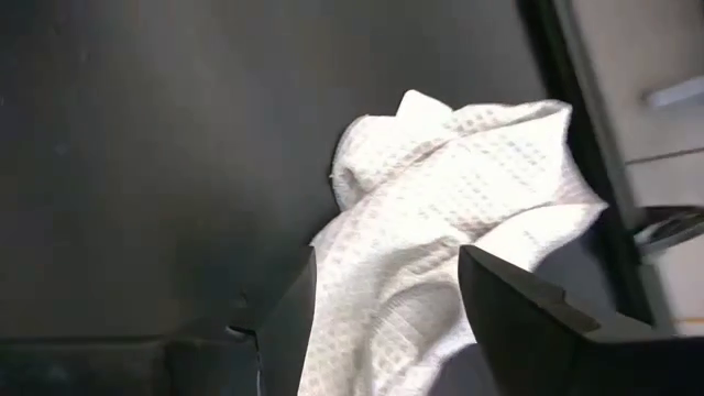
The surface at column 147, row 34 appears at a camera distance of 19.2 centimeters.
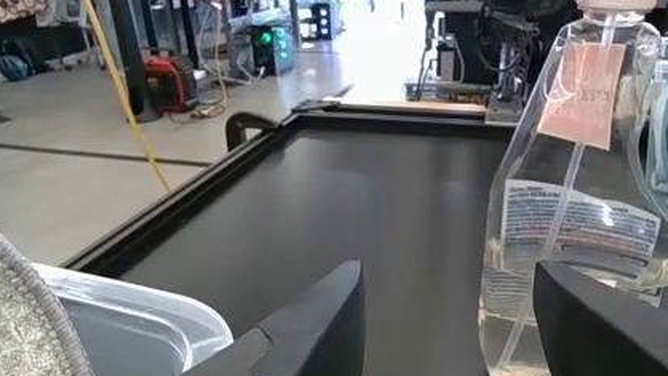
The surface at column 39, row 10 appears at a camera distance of 628.2 centimeters.
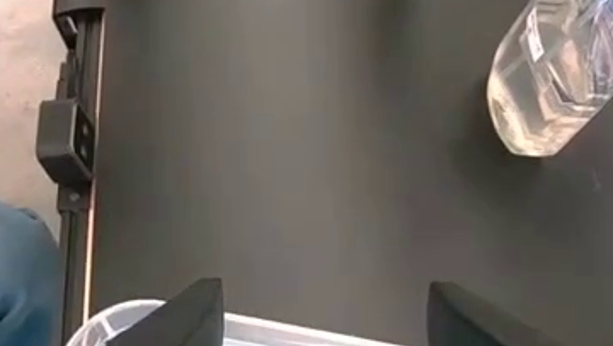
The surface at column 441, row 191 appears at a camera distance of 43.3 centimeters.
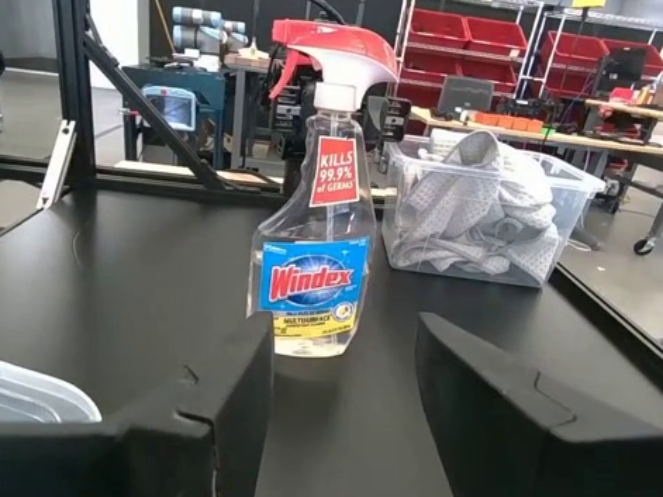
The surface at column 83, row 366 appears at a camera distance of 35.2 centimeters.
